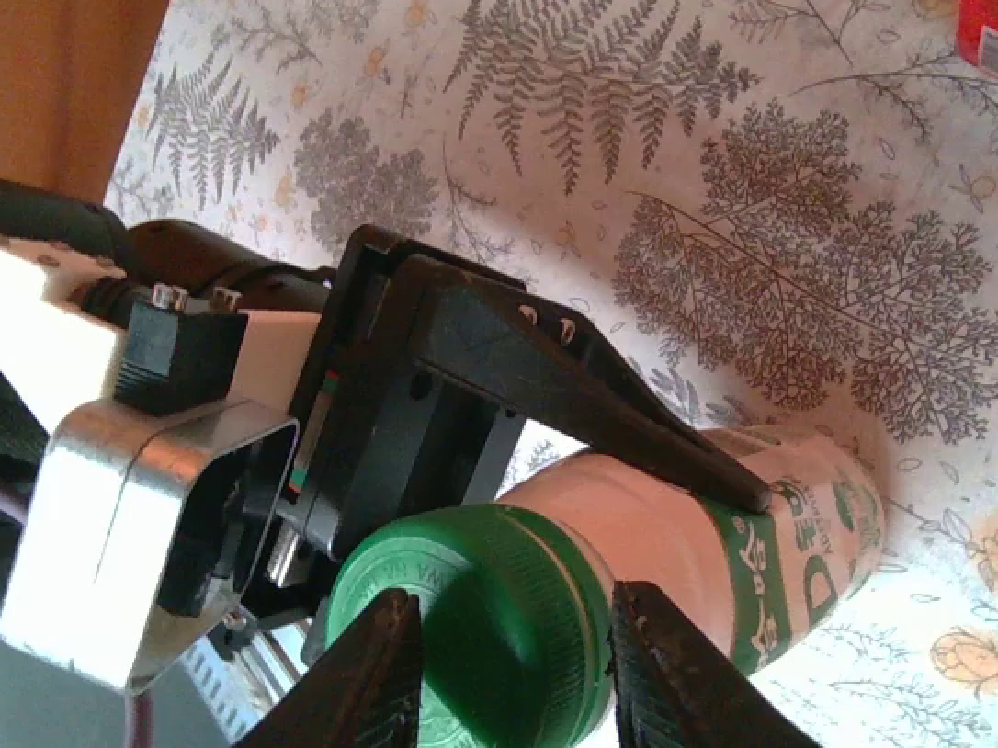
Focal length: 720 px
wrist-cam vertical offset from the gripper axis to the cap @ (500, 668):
0.002m down.
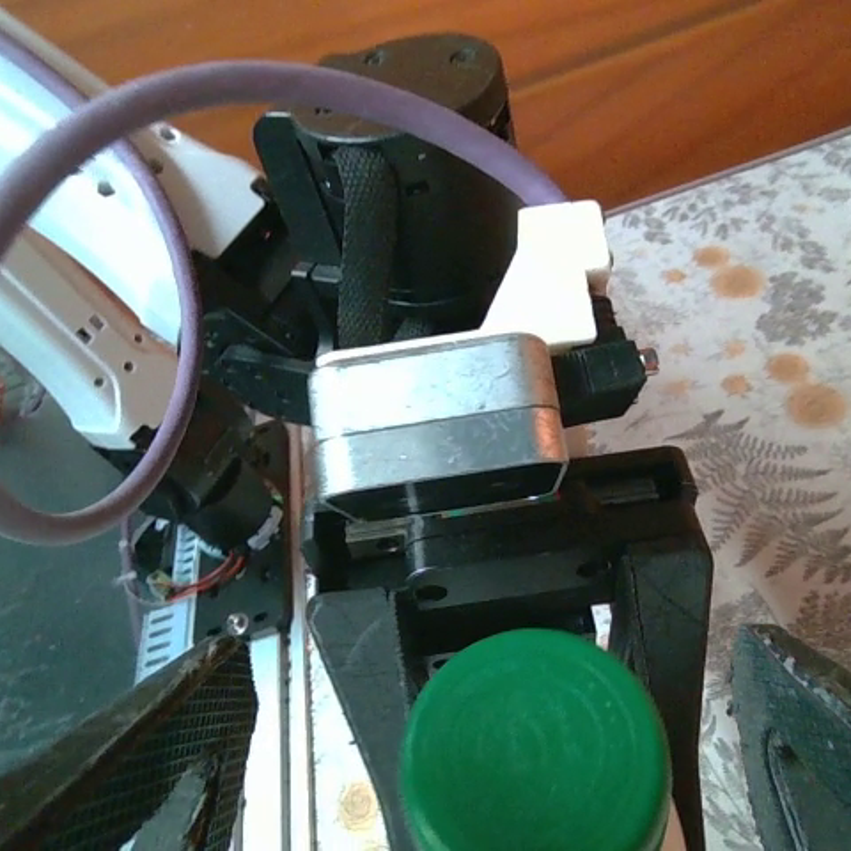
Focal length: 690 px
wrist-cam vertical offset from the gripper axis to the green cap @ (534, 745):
0.011m down.
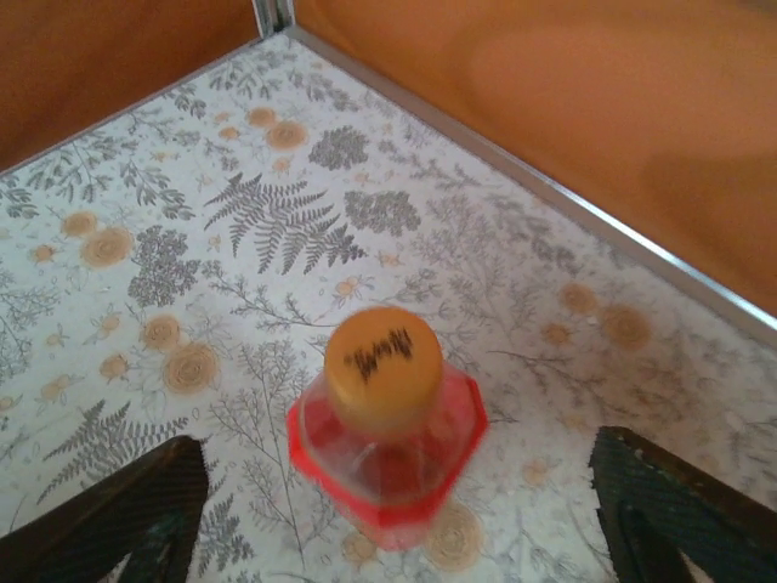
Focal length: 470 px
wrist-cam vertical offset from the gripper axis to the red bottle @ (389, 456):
0.028m down.
